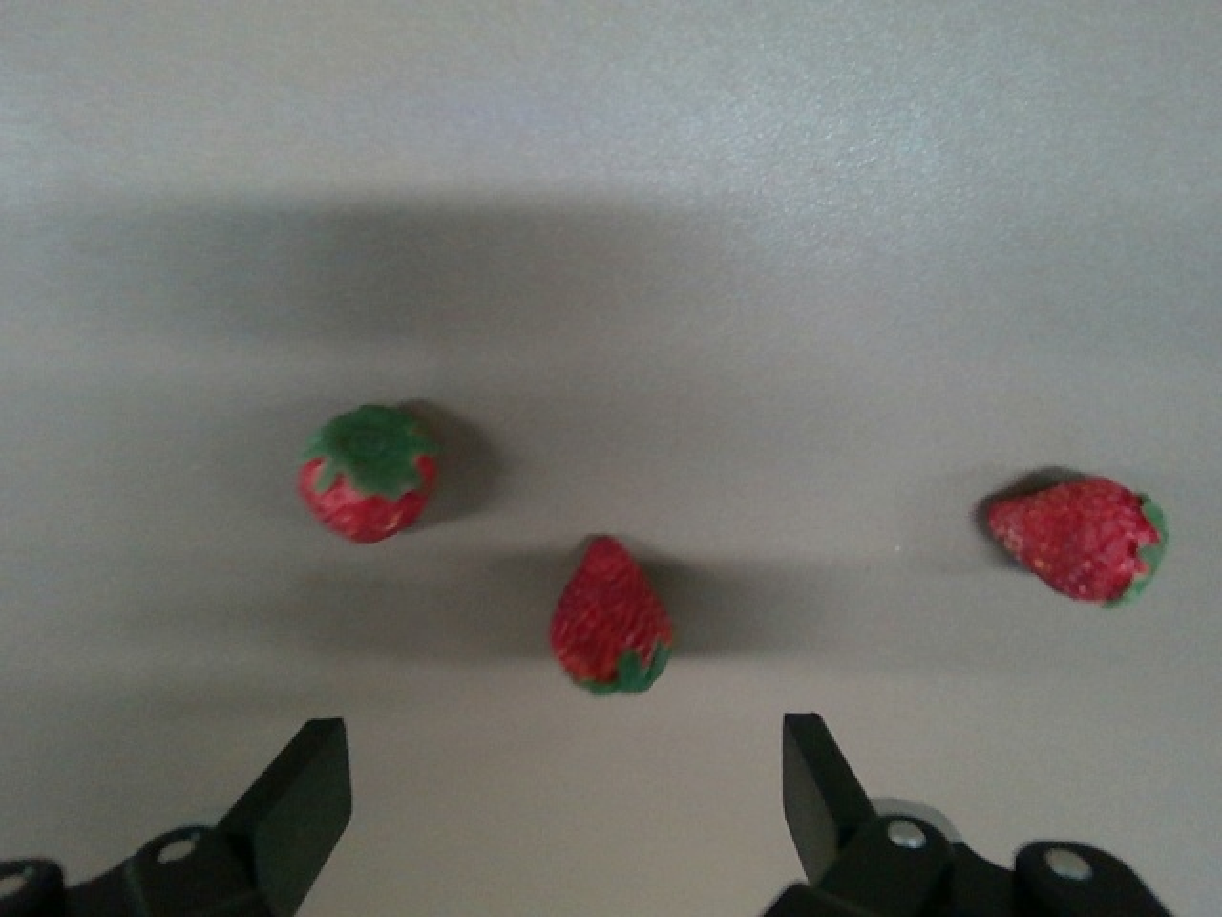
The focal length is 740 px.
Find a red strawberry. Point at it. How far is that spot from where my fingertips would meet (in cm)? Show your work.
Where the fingertips would meet: at (567, 730), depth ≈ 16.4 cm
Red strawberry: at (613, 635), depth ≈ 17.8 cm
Forward = object depth − fingertip depth = 17.8 − 16.4 = 1.4 cm
Right of the fingertips ≈ 1.0 cm
Down from the fingertips ≈ -1.8 cm
Total distance = √(forward² + right² + down²) = √(1.4² + 1.0² + (-1.8)²) = 2.5 cm
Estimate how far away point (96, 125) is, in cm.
16.3
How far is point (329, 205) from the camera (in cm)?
16.8
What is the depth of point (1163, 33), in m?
0.15
